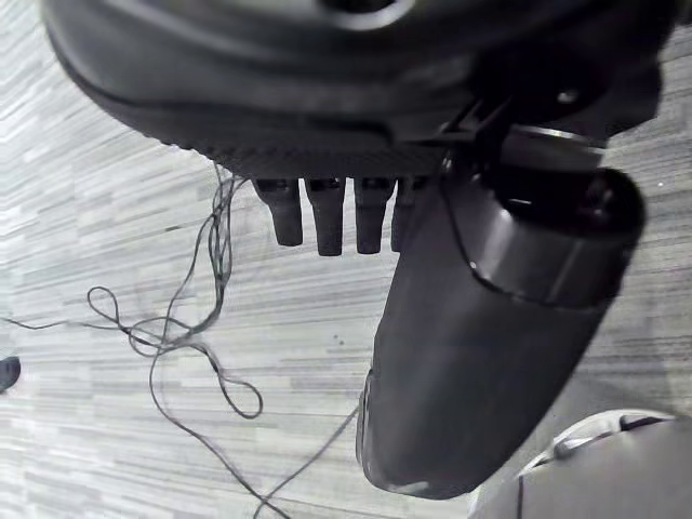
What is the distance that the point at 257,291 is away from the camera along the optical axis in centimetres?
77.2

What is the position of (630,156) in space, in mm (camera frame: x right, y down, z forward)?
(400, -171, 480)

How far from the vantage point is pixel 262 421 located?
765mm

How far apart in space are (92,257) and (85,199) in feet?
0.63

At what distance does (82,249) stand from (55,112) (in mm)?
508

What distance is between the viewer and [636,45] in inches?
1.70

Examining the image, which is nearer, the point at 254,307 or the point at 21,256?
the point at 254,307

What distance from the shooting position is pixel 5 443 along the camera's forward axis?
4.272 feet

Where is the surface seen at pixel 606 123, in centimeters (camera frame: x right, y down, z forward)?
(4.3, -2.6, 5.7)

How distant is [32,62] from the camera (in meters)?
1.20

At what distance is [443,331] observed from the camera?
0.07 meters

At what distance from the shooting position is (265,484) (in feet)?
2.50

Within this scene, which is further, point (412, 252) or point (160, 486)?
point (160, 486)

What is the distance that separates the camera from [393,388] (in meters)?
0.09

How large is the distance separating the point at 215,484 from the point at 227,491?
41mm

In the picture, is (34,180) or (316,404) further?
(34,180)

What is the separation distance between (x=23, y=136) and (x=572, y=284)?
183.9 centimetres

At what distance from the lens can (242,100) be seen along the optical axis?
0.05 meters

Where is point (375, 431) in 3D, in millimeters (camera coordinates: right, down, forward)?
(5, 56, 114)

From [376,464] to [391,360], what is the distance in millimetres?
59

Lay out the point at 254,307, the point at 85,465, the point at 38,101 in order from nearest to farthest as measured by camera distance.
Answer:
the point at 254,307 → the point at 85,465 → the point at 38,101

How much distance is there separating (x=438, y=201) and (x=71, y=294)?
1.42 meters

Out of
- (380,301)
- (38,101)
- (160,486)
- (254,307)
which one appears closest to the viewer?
(380,301)
